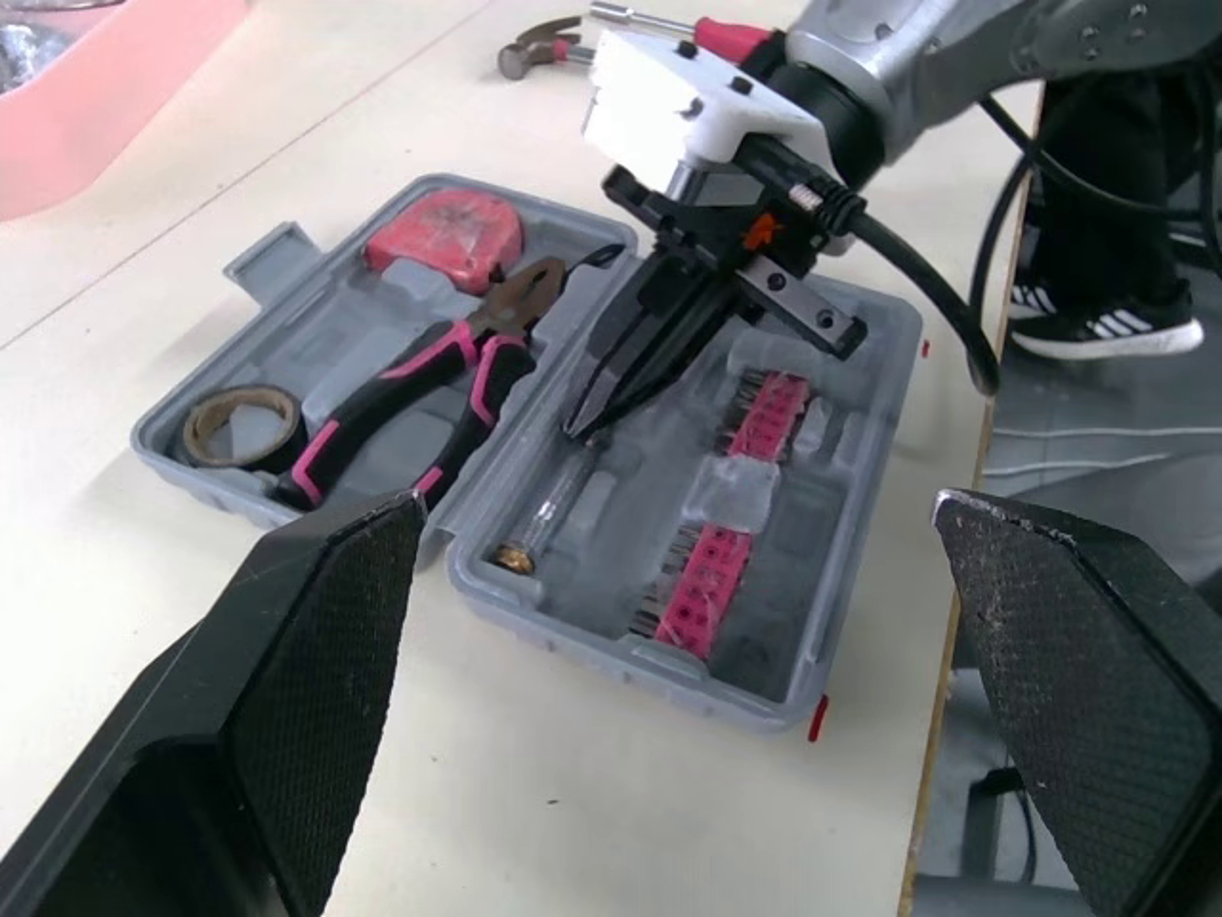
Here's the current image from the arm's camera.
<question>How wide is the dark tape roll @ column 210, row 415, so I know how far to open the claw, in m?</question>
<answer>It measures about 0.043 m.</answer>
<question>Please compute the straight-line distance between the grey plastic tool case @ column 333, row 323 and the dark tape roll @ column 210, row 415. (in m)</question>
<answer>The distance is about 0.063 m.</answer>
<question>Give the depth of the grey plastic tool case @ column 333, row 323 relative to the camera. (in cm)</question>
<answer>That's 31.2 cm.</answer>
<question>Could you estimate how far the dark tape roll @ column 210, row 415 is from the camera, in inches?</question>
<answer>It's about 10.9 in away.</answer>
